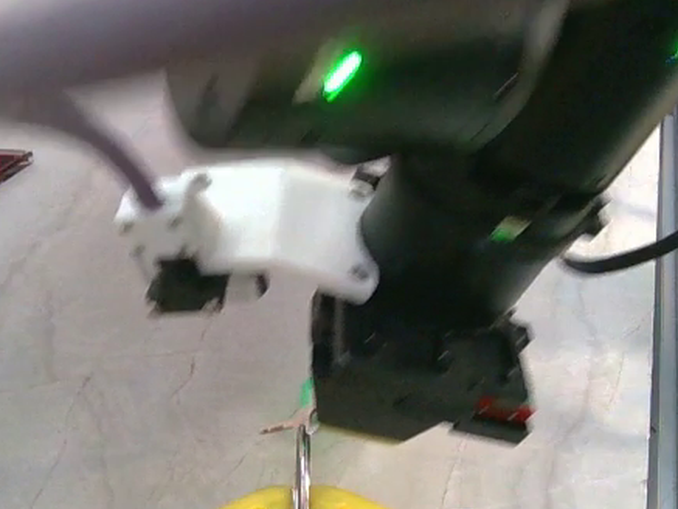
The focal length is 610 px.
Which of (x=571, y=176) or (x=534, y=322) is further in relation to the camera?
(x=534, y=322)

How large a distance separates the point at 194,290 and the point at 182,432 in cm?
13.2

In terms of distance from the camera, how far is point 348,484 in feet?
0.931

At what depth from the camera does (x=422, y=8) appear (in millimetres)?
92

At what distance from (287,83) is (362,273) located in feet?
0.327

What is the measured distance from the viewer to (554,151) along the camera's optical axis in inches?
5.79

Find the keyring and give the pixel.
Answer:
(303, 480)

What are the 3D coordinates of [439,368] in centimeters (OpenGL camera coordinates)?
(2.9, -3.3, -17.8)

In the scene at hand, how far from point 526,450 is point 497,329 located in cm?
14.7

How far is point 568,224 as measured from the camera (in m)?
0.167

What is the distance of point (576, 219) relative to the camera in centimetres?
16.8

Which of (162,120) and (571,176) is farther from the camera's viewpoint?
(162,120)

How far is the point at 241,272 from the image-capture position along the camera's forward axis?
7.26 inches

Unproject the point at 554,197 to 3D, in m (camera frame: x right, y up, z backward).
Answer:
(0.054, 0.014, -0.159)

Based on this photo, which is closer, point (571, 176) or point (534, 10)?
point (534, 10)

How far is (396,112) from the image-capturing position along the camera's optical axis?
10.8 centimetres

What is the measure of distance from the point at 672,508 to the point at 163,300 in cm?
27.2

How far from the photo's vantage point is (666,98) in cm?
14.1
